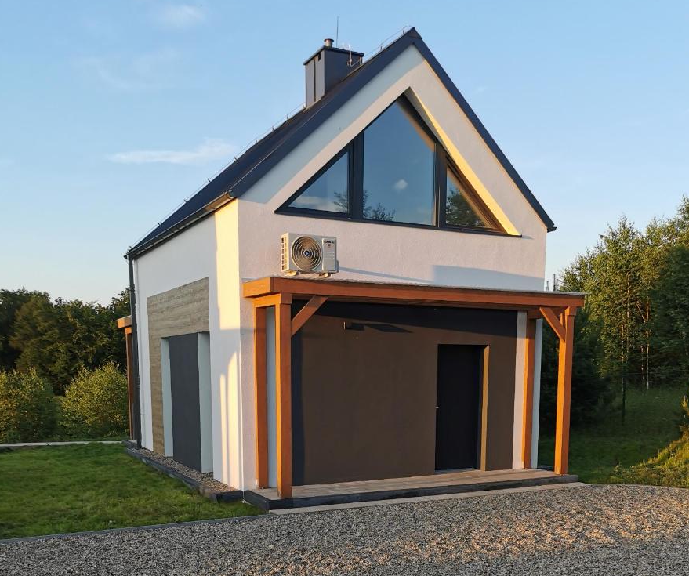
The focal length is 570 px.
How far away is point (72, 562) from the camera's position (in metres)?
4.67

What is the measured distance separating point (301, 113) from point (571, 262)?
2747cm

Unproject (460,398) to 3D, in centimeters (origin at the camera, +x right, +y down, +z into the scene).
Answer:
(175, 167, 858)

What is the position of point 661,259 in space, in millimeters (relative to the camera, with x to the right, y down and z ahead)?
(12771, -1168, 22914)

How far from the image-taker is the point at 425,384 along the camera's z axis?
26.4ft

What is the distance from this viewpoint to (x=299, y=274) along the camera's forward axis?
7034 mm

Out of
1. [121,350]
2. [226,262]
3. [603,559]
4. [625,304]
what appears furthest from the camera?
[121,350]

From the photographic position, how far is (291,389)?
6967 millimetres

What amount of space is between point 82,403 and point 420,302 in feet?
38.1

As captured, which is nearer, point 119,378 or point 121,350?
point 119,378

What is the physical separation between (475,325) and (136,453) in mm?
6494

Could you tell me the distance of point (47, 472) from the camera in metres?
8.89

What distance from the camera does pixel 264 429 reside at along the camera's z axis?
22.8ft

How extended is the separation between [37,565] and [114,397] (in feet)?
38.6

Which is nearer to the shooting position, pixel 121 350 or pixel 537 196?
pixel 537 196

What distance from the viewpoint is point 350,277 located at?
7.59 meters

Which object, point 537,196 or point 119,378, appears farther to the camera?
point 119,378

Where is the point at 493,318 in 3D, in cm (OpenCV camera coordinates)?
(224, 46, 856)

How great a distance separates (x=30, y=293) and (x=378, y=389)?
35.1 metres

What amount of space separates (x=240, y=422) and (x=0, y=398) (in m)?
10.7

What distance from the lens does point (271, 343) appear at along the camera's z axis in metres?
7.17

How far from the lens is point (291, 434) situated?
7.03 meters

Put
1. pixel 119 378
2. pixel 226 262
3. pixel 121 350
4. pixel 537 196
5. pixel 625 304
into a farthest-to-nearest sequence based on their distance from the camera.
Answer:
pixel 121 350 → pixel 625 304 → pixel 119 378 → pixel 537 196 → pixel 226 262
